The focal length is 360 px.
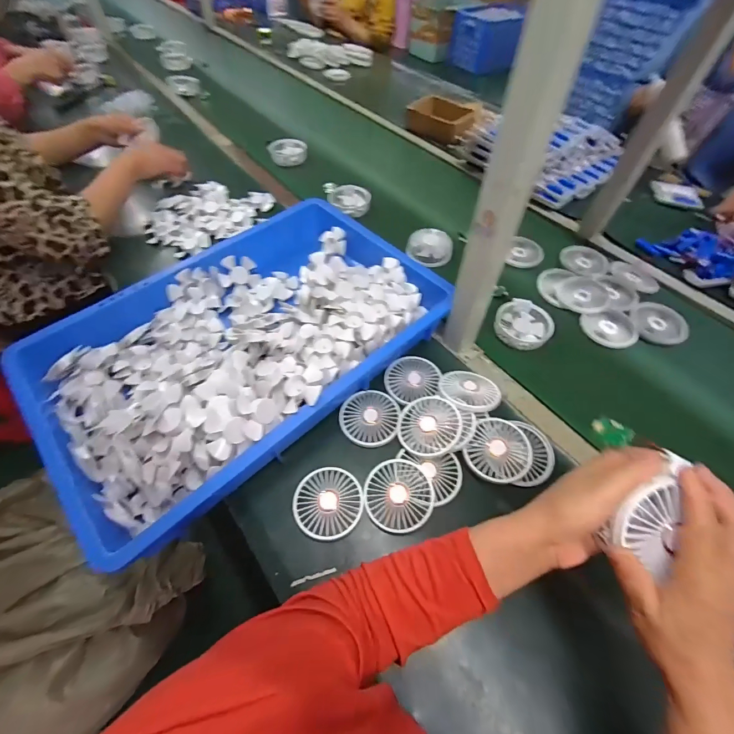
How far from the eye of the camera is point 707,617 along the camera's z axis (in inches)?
10.12

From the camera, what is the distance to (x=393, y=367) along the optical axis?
0.57 metres

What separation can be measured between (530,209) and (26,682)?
142.6 cm

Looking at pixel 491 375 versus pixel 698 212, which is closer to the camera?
pixel 491 375

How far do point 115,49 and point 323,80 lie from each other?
2.505 ft

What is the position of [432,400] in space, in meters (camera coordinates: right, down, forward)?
(0.094, 0.048, 0.511)

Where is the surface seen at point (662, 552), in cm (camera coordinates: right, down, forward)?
(23.3, 14.6, 28.2)

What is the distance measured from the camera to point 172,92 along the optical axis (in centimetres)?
110.3

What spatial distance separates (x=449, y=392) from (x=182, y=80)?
1.28 meters

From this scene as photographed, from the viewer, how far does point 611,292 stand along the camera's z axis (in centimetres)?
66.4

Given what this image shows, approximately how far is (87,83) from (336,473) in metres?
1.54

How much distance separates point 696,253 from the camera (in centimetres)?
68.6

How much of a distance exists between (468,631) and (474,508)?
5.16 inches

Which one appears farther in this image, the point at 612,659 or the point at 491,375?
the point at 491,375

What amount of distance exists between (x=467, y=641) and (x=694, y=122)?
1.26 m

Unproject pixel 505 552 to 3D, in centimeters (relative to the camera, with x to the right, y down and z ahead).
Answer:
(11.7, 15.6, 30.2)

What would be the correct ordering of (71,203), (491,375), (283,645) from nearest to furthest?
1. (283,645)
2. (491,375)
3. (71,203)

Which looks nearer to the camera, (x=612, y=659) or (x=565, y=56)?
(x=565, y=56)

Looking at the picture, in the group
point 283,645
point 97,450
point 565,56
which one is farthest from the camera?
point 97,450

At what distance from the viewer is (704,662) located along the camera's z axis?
256 mm

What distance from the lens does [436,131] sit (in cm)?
97.1

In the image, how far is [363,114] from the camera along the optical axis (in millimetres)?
1062

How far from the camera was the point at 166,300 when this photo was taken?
608 millimetres
